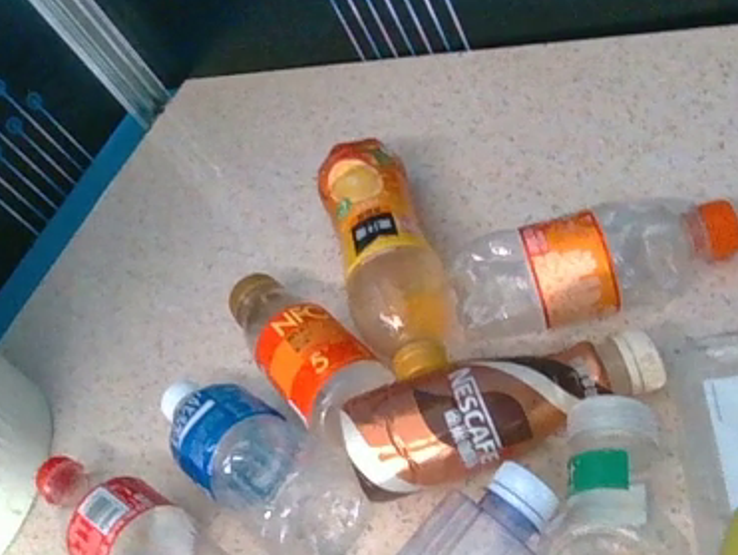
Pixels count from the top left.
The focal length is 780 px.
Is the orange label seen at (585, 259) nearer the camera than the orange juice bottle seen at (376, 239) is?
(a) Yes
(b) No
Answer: (a)
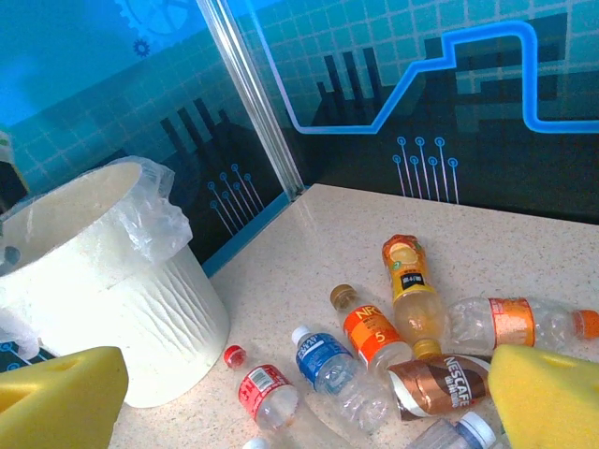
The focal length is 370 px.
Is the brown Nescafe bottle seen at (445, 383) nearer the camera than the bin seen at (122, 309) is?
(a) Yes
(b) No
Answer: (a)
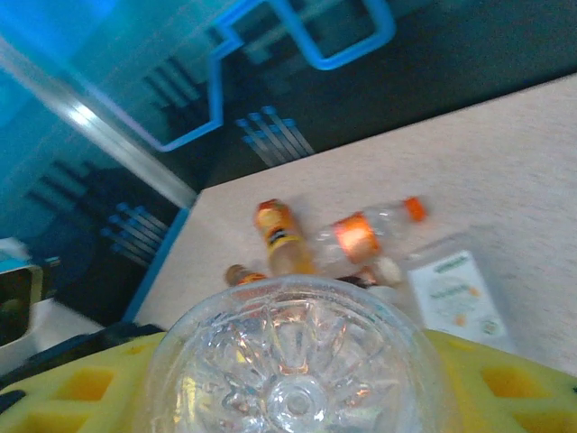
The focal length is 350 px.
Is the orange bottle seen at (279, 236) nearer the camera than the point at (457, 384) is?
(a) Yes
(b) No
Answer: (b)
